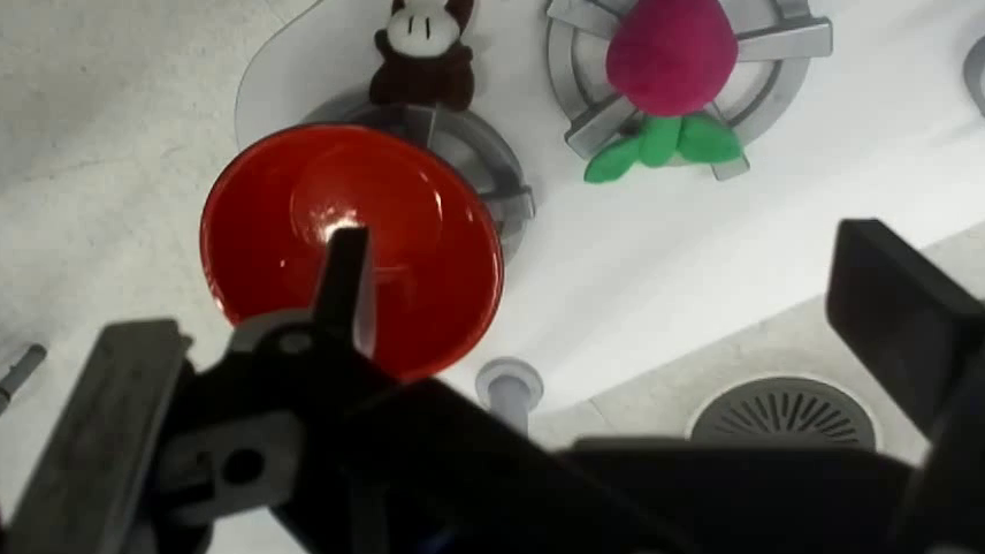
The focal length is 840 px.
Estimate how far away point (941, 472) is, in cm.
8.3
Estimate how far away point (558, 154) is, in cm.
47.7
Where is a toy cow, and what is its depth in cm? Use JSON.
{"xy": [426, 71], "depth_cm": 43.1}
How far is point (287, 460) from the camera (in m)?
0.117
